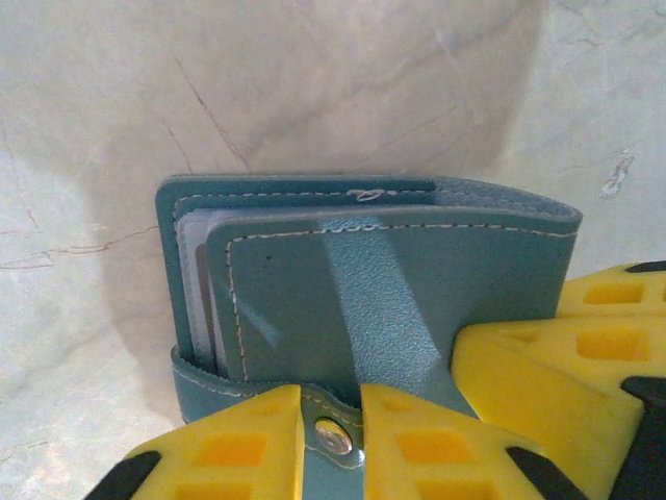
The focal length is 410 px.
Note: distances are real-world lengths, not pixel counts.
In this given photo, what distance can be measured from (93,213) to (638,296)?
11.4 centimetres

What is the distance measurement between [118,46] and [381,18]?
0.154 feet

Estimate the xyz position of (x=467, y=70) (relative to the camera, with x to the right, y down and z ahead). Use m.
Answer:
(0.029, -0.037, 0.083)

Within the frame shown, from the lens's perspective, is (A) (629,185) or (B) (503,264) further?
(A) (629,185)

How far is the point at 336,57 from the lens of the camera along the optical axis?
7.7 cm

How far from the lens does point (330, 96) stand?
80 millimetres

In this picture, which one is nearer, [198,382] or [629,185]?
[198,382]

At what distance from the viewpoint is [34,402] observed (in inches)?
3.96

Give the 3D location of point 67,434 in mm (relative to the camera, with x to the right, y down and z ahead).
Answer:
(-69, 49, 108)

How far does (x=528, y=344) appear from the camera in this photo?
0.08 meters

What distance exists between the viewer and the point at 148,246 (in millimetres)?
87

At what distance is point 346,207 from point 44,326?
0.07 meters

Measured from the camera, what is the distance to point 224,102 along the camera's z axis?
77 mm

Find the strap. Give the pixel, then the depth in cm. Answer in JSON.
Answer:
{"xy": [333, 432], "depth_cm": 8.3}

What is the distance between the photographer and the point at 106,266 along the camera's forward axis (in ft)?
0.29

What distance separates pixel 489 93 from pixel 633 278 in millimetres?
50

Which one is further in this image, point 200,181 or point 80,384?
point 80,384

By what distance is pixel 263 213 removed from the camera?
0.08m
